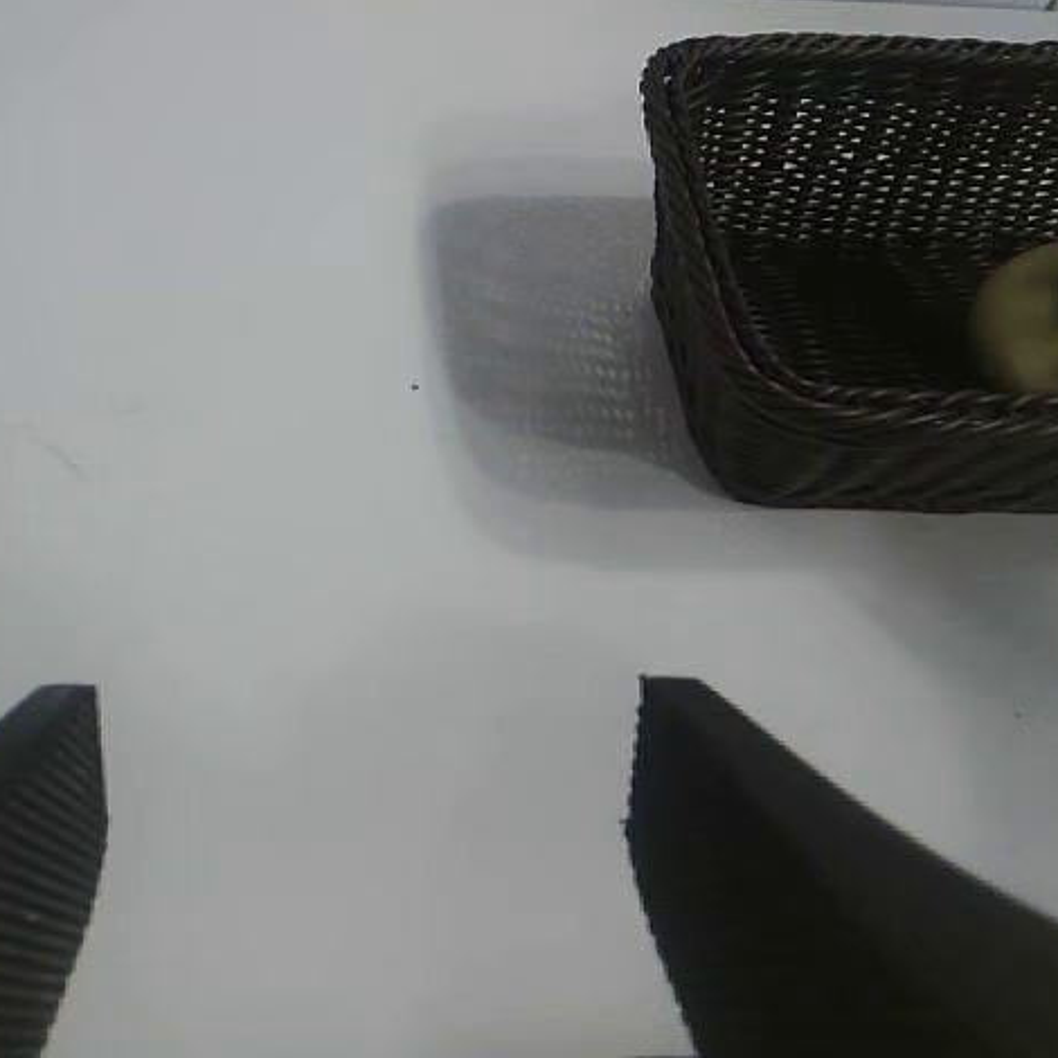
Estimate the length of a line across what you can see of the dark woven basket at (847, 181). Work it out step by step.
Actual size ≈ 18.5 cm
Opposite edges: (863, 39), (863, 505)
Apparent size = 505 - 39 = 466 px
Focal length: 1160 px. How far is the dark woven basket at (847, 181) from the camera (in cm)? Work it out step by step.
Distance from the camera = focal length · actual size / apparent size = 1160 · 18.5 / 466 = 46.1 cm
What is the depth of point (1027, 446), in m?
0.377
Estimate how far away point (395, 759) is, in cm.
37.4
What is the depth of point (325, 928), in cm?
34.1
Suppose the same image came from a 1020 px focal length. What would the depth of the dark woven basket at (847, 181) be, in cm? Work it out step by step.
Distance from the camera = focal length · actual size / apparent size = 1020 · 18.5 / 466 = 40.5 cm
